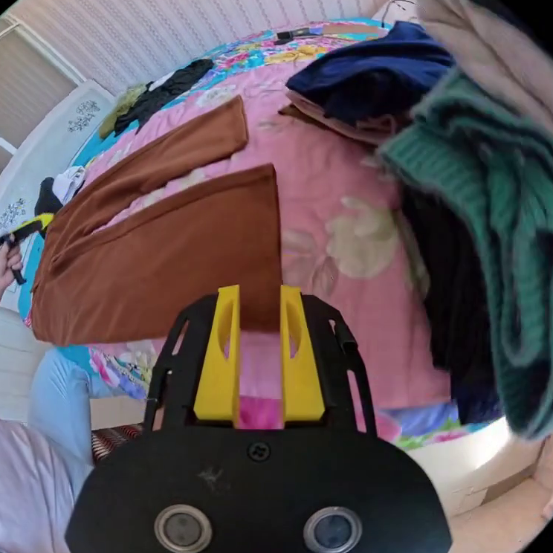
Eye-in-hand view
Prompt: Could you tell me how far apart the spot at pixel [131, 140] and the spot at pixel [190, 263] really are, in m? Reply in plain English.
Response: Going straight from the spot at pixel [131, 140] to the spot at pixel [190, 263] covers 0.605 metres.

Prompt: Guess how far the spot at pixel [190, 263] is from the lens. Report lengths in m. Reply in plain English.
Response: The range from the camera to the spot at pixel [190, 263] is 0.213 metres.

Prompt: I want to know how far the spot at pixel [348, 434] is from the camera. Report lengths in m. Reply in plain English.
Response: In camera coordinates, the spot at pixel [348, 434] has a depth of 0.045 metres.

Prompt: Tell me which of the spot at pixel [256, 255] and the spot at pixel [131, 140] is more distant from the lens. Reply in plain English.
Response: Out of the spot at pixel [256, 255] and the spot at pixel [131, 140], the one further from the camera is the spot at pixel [131, 140].

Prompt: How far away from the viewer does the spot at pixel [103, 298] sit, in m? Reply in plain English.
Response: Measured from the camera, the spot at pixel [103, 298] is 0.250 metres away.

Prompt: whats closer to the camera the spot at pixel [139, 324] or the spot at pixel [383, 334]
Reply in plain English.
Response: Weighing the spot at pixel [139, 324] against the spot at pixel [383, 334] for camera distance, the nearer is the spot at pixel [383, 334].

